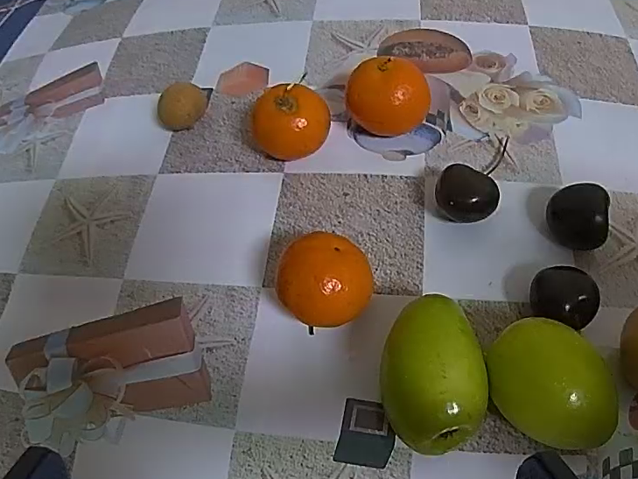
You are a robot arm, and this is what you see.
To shift a digital zoom from framing the green fruit at (431, 366) to framing the small tan round fruit at (182, 102), which horizontal direction must the view pan in the image, left or right?
Left.
Which way in the image would the small tan round fruit at (182, 102) need to slide to cover the green fruit at (431, 366), left or right?
Right.
Scanning this photo from top to bottom, which do you reach first, the green fruit at (431, 366) or the orange at (387, 89)?
The orange.
